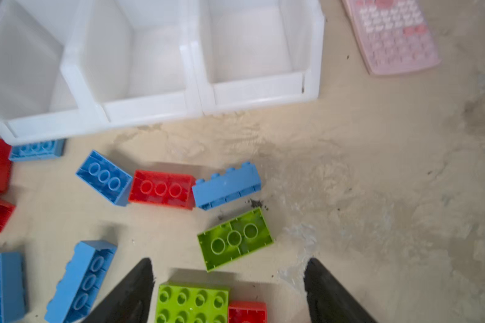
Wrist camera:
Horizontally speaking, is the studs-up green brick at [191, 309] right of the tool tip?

nope

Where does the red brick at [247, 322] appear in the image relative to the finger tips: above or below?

below

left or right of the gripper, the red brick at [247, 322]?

right

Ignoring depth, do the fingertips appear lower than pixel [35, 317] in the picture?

nope

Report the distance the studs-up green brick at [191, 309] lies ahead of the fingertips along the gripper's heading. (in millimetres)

45 mm

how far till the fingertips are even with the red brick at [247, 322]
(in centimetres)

3 cm

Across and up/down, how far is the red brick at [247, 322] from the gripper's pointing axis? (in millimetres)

16 mm right, then 103 mm down

